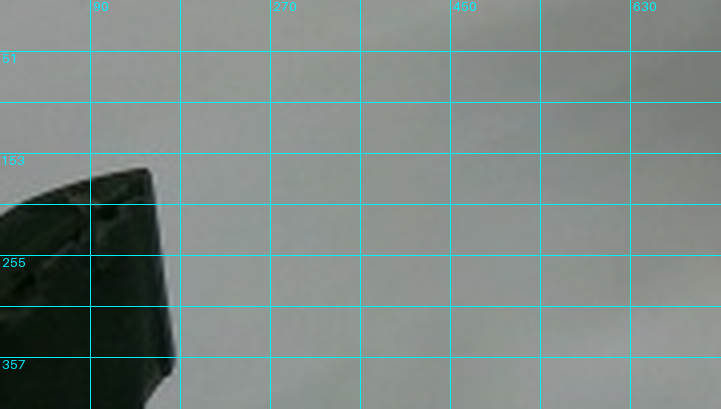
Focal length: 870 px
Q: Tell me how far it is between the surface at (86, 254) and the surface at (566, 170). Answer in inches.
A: 6.9
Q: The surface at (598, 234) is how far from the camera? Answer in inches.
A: 8.6
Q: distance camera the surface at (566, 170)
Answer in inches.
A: 9.3
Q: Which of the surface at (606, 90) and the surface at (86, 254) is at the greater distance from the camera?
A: surface at (606, 90)
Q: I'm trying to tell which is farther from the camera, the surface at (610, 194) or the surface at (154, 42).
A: surface at (154, 42)
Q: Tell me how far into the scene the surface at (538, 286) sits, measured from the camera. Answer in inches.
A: 8.2
